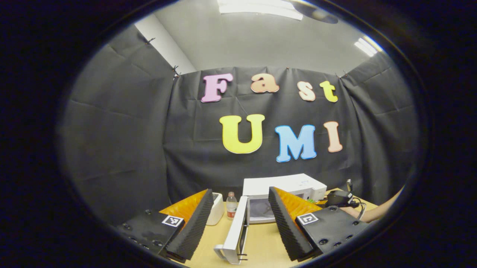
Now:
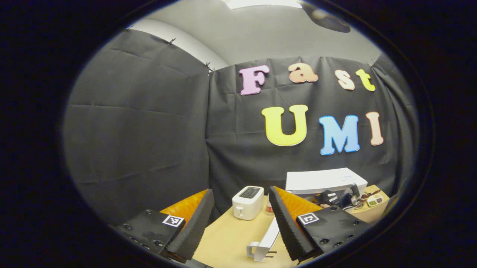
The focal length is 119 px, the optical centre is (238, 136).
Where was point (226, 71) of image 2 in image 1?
[191, 76]
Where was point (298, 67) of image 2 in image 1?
[261, 78]
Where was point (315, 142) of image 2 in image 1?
[271, 150]
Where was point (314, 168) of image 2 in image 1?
[271, 174]
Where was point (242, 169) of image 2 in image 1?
[200, 175]
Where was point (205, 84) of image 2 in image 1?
[169, 88]
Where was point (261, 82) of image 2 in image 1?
[222, 90]
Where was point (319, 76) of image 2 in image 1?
[280, 87]
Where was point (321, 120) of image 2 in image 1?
[277, 129]
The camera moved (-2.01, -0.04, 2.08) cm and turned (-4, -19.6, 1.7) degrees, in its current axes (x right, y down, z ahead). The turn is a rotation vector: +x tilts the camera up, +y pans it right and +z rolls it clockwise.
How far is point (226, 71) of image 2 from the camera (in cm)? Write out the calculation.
Same point in image 1: (191, 76)
Lens distortion: too large to triangulate
Estimated depth ≈ 108.7 cm
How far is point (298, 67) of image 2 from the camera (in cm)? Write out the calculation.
Same point in image 1: (261, 78)
Lens distortion: too large to triangulate
Estimated depth ≈ 81.1 cm
